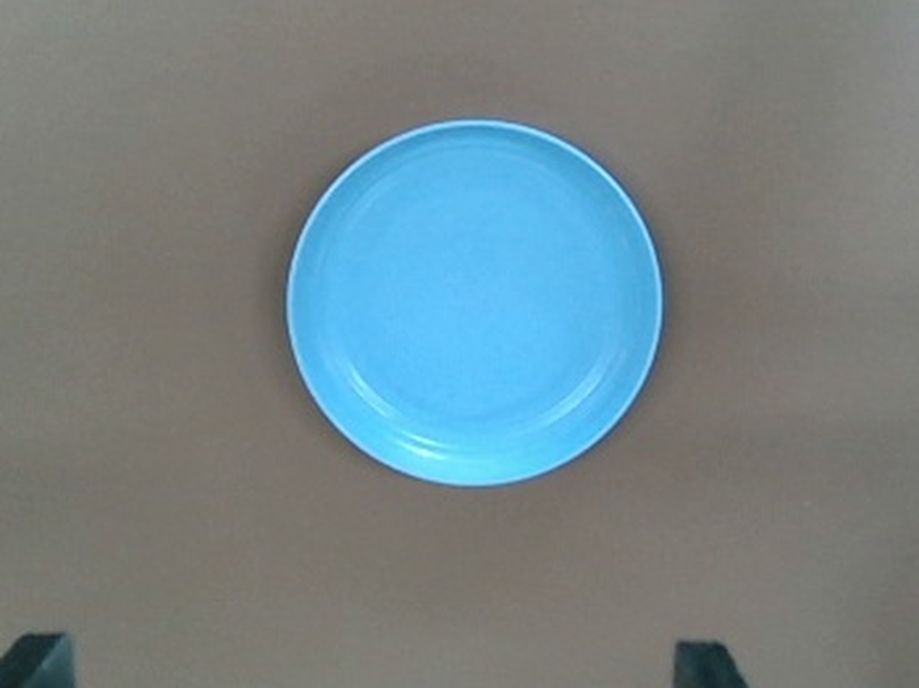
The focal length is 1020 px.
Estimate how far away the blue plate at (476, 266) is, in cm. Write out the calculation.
Actual span ≈ 19.7 cm
Opposite edges: (290, 303), (660, 303)
Apparent span = 660 − 290 = 370 px
Distance = focal length × actual span ÷ apparent span = 1020 × 19.7 ÷ 370 = 54.3 cm
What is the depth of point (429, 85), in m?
0.537
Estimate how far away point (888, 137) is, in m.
0.539
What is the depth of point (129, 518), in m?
0.589
